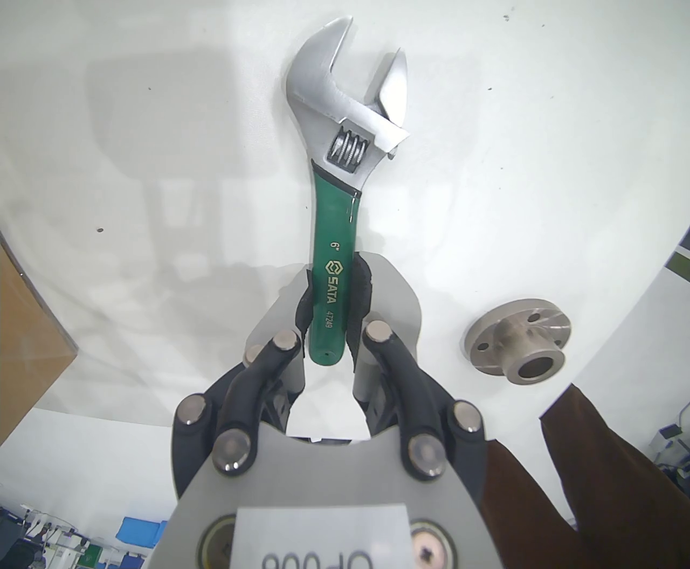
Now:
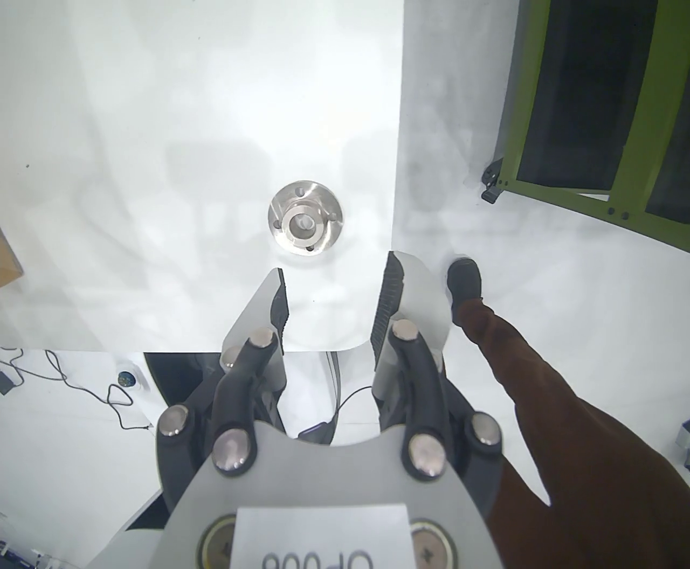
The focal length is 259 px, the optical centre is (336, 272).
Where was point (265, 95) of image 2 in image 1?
[547, 193]
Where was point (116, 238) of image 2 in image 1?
[238, 334]
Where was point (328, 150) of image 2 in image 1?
[584, 269]
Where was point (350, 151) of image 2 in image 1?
[607, 273]
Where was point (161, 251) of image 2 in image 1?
hidden
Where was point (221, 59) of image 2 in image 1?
[510, 130]
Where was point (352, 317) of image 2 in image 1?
[502, 418]
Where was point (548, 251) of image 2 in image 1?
hidden
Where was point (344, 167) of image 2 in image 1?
[590, 289]
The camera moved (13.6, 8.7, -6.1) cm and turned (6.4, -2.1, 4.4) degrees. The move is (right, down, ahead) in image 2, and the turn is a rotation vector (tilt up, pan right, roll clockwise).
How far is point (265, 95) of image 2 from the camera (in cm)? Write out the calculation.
Same point in image 1: (547, 193)
Lens distortion: too large to triangulate
Depth ~ 16.3 cm
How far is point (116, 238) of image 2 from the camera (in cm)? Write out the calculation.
Same point in image 1: (238, 334)
Lens distortion: small
With the camera's turn undone = (238, 334) rotated by (-6.4, 2.1, -4.4) degrees = (252, 372)
Parallax in x = 252 - 116 = 136 px
Pixels from centre = 252 - 336 = -84 px
Depth = (focal length * move right - pixels from centre * move ahead) / parallax = (259 * 13.6 - (-84) * (-6.1)) / 136 = (3522.4 - 512.4) / 136 = 3010 / 136 = 22.1 cm
